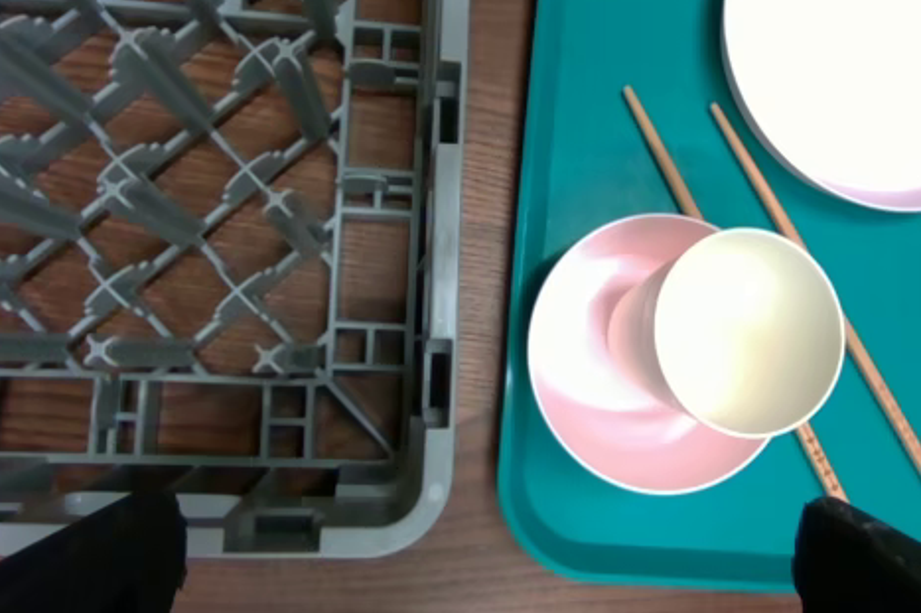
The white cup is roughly 0.075 m across.
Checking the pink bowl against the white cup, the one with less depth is the white cup.
